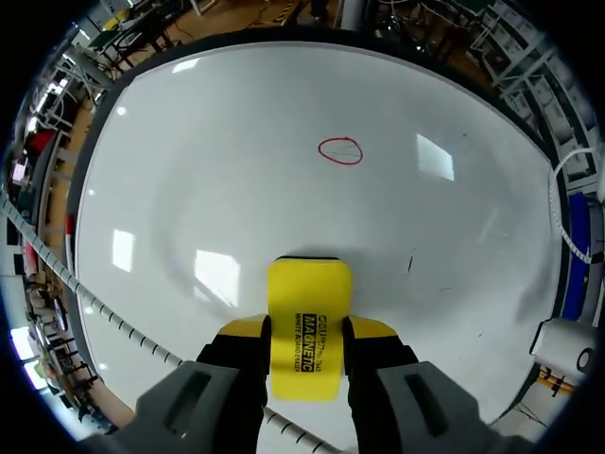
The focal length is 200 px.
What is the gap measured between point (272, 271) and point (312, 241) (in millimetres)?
47

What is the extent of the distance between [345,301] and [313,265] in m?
0.027

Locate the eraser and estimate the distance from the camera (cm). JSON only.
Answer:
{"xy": [309, 322], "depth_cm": 10.1}

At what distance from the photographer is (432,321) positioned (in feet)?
0.450

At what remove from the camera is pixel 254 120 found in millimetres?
152

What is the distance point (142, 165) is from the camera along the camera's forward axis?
0.152m

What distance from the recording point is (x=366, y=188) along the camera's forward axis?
5.75 inches

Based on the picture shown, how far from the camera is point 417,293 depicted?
0.140 m

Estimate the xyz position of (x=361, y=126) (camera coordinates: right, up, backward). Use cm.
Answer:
(4.6, 9.0, -15.0)

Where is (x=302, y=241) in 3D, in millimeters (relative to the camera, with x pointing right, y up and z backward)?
(-4, -7, -144)

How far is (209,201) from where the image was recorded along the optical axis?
147 mm

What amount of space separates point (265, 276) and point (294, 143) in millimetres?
107

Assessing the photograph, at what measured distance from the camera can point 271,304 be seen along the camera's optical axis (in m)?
0.103

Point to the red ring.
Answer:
[339, 151]

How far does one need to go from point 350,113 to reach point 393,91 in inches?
2.52

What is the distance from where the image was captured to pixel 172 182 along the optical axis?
149mm
